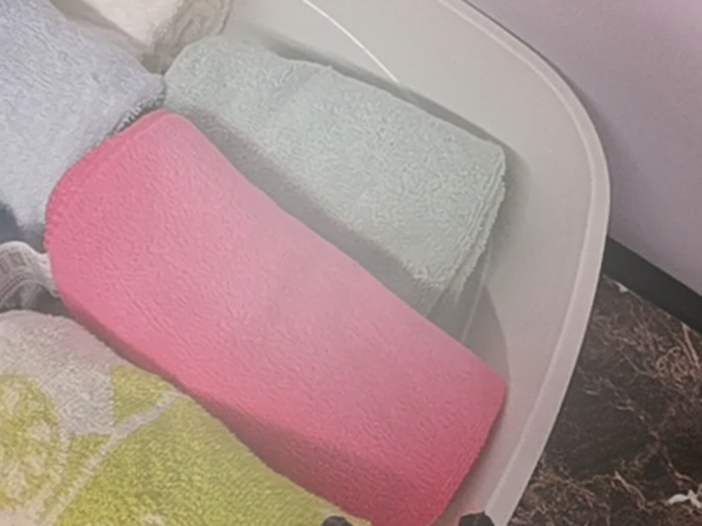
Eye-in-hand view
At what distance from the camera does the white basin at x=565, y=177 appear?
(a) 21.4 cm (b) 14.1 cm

(a)

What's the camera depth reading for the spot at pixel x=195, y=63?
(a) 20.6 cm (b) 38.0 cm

(a)

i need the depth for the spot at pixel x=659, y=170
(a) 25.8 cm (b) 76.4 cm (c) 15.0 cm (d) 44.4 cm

(a)

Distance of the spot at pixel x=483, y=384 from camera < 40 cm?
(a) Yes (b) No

(a)

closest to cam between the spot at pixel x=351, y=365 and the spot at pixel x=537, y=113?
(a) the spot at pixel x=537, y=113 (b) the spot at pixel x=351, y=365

(b)

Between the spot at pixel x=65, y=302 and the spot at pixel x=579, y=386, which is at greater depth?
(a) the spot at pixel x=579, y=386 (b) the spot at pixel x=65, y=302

(a)

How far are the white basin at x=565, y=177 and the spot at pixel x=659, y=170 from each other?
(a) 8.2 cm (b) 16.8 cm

(a)

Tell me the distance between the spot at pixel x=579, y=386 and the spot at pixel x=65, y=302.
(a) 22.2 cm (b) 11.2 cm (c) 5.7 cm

(a)

